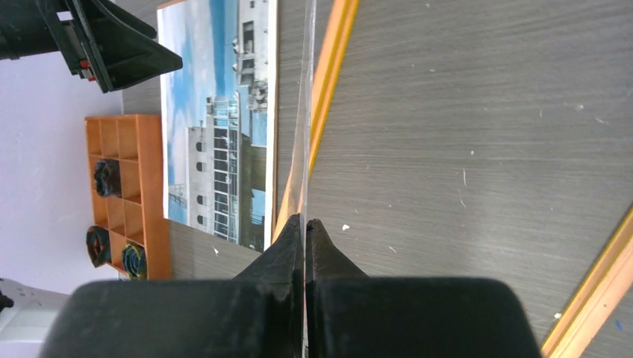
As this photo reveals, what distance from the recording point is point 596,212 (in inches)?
10.20

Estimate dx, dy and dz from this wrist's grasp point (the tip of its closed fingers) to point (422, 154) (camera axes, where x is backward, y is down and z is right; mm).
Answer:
(-188, -48, 118)

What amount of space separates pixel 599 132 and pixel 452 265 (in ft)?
0.56

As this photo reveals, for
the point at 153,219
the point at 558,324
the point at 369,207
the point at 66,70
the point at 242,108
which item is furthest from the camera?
the point at 66,70

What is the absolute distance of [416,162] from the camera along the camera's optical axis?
0.34 metres

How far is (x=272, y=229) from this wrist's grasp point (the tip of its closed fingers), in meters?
0.34

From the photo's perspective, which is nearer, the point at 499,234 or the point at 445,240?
the point at 499,234

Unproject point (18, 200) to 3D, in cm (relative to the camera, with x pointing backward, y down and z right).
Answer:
(-66.3, 3.6, -61.1)

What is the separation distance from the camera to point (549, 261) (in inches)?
11.10

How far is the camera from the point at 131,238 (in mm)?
671

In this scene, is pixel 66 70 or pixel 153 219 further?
pixel 66 70

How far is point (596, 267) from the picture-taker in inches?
10.32

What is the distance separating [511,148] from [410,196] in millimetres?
106

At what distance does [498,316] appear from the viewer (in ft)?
0.10

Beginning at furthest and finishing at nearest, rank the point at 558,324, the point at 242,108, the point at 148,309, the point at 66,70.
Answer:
the point at 66,70, the point at 242,108, the point at 558,324, the point at 148,309

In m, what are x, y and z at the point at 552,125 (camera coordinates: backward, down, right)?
(-0.269, -0.048, 0.202)

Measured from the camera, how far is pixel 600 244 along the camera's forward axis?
26.0cm

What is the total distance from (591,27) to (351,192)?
0.851 ft

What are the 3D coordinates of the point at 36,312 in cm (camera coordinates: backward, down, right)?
(-39.2, 16.0, -33.9)

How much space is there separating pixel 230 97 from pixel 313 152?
18.0 centimetres

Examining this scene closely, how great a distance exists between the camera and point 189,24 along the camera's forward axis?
0.54 meters

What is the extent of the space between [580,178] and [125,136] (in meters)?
0.72

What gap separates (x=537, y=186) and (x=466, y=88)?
0.11 m

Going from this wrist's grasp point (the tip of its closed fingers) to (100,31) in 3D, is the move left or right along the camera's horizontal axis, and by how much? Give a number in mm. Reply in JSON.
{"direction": "left", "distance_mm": 186}

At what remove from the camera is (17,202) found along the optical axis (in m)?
0.66

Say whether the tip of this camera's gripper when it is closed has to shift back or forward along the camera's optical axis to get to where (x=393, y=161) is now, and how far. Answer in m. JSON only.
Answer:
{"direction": "forward", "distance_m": 0.209}

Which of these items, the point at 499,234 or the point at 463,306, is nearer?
the point at 463,306
